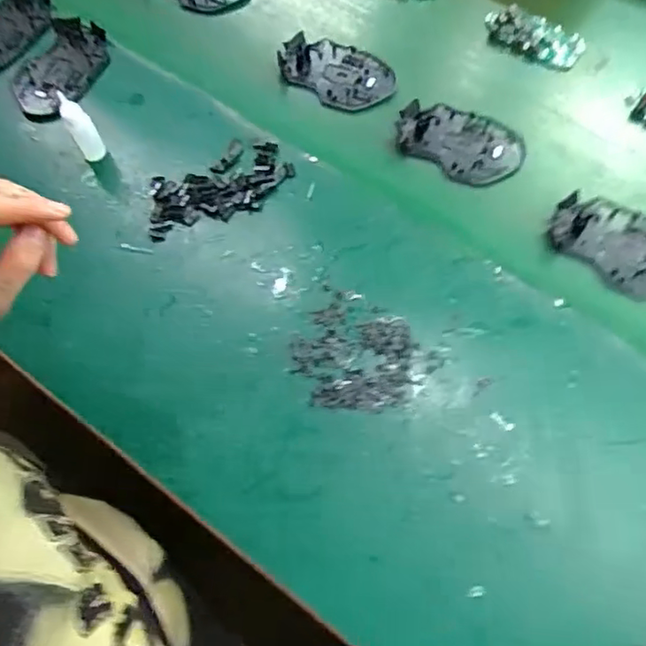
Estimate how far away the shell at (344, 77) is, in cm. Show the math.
Edge pixels: (277, 57), (396, 91)
Real size ≈ 12.2 cm
Apparent size = sqrt((396 - 277)^2 + (91 - 57)^2) = 124 px
Focal length ≈ 590 px
Depth = focal length * real size / apparent size = 590 * 12.2 / 124 = 58.0 cm
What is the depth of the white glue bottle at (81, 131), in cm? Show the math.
Edge pixels: (58, 91), (100, 161)
Real size ≈ 7.2 cm
Apparent size = sqrt((100 - 58)^2 + (161 - 91)^2) = 82 px
Depth = focal length * real size / apparent size = 590 * 7.2 / 82 = 51.8 cm
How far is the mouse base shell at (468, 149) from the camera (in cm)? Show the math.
Edge pixels: (395, 125), (522, 165)
Real size ≈ 12.3 cm
Apparent size = sqrt((522 - 395)^2 + (165 - 125)^2) = 133 px
Depth = focal length * real size / apparent size = 590 * 12.3 / 133 = 54.6 cm
